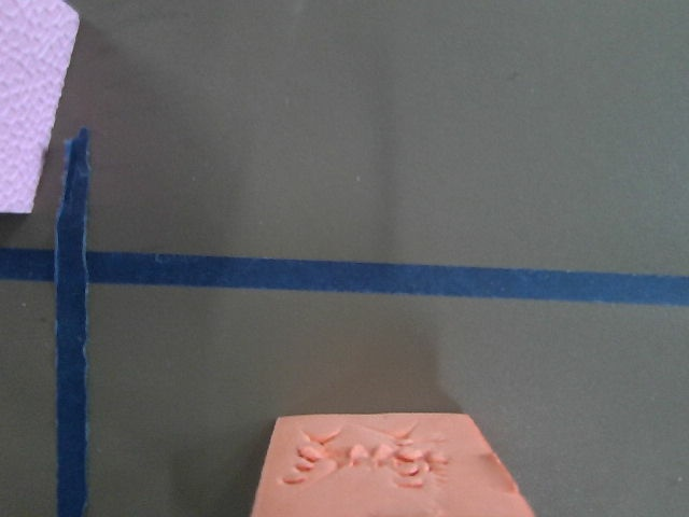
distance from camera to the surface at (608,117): 0.159 m
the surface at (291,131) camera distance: 0.154 m
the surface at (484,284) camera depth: 0.162 m
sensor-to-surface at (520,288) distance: 0.163 m
